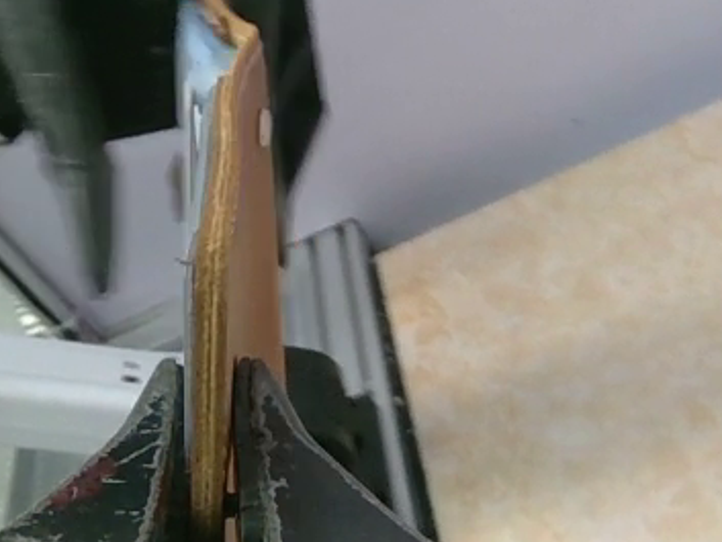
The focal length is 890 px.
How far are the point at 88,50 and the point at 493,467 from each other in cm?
43.6

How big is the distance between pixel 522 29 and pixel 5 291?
52.2cm

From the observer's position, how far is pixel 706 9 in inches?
28.77

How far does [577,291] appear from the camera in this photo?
65.8cm

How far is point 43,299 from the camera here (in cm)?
80.9

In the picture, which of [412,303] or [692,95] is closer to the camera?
[412,303]

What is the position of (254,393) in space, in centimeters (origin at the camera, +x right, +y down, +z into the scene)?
(-1.5, 1.7, 12.2)

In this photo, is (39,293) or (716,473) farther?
(39,293)

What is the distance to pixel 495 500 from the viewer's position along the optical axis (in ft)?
1.881

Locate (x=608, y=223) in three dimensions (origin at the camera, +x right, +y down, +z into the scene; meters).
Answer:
(0.182, -0.036, 0.692)

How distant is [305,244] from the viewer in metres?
0.837

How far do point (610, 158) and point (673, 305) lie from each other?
6.62 inches

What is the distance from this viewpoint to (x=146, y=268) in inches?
32.61

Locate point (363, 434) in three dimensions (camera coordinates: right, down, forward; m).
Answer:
(-0.001, 0.118, 0.649)

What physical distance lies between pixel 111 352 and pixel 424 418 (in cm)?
24.7

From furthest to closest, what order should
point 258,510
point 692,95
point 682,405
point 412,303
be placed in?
point 692,95 → point 412,303 → point 682,405 → point 258,510

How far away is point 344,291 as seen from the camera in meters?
0.767

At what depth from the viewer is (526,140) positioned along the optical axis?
0.795 m

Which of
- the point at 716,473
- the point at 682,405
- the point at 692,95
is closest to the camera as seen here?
the point at 716,473

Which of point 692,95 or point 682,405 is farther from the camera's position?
point 692,95

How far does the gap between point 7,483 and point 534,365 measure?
47.5 cm

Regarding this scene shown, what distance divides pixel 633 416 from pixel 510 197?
0.795ft

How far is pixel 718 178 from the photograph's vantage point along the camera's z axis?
0.673m
